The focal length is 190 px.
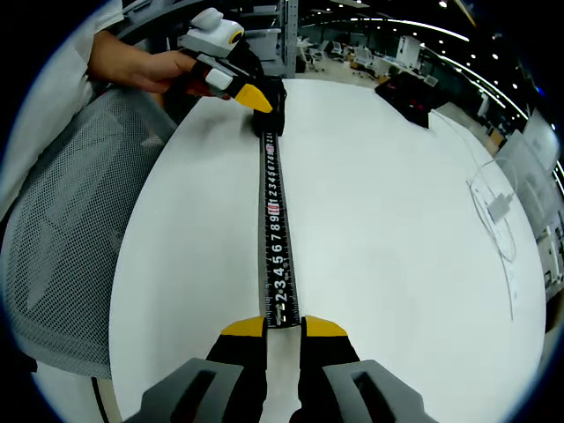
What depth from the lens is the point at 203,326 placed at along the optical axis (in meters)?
0.126

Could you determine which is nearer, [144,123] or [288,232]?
[288,232]

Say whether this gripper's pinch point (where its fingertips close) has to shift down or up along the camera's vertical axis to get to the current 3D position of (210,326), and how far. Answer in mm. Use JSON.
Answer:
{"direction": "down", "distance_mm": 21}

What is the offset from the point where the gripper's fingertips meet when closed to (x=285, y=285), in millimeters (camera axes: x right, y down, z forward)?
(-4, -15, 13)

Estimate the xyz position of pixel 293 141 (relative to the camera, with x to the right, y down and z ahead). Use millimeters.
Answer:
(13, -117, 245)

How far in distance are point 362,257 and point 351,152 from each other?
0.512 ft

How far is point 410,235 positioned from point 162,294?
10.20 inches

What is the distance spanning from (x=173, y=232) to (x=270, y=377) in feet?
0.536

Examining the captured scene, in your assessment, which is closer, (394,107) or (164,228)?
(164,228)

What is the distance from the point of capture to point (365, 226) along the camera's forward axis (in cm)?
17.7

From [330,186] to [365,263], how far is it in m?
0.093

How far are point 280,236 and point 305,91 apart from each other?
396 millimetres

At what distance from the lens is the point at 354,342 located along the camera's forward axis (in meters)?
0.123

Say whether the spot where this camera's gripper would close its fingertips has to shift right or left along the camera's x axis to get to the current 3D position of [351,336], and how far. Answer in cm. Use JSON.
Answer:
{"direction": "right", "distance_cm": 5.0}

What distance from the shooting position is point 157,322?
0.122 metres

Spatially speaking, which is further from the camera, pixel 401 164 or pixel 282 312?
pixel 401 164

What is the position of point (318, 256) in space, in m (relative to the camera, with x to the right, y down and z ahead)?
(0.030, 0.028, 0.161)

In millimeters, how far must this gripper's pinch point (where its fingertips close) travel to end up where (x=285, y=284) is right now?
21

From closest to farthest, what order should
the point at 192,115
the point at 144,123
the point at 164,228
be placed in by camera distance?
the point at 164,228 < the point at 144,123 < the point at 192,115

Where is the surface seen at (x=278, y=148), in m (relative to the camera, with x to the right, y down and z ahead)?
(-0.009, -0.099, 0.228)

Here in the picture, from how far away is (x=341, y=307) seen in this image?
138 millimetres

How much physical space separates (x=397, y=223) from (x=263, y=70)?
1012 mm

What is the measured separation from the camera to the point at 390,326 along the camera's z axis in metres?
0.127

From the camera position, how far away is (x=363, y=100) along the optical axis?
36.4cm

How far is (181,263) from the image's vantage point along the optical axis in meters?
0.153

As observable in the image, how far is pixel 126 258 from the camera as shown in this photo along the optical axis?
0.149 meters

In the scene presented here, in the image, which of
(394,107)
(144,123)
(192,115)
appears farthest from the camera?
(394,107)
